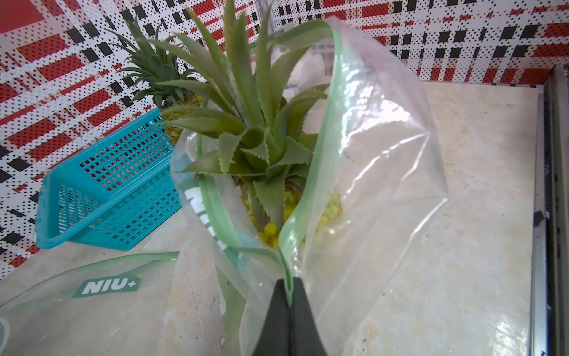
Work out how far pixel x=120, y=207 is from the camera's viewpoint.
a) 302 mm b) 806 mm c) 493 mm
a)
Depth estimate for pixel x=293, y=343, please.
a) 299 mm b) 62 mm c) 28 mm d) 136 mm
b)
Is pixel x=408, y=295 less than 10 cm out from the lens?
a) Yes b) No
b)
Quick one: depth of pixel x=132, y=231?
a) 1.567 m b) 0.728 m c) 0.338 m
c)
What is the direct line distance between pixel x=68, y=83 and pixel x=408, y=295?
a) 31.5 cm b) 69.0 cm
b)
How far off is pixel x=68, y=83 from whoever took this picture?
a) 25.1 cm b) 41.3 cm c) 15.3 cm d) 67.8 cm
b)
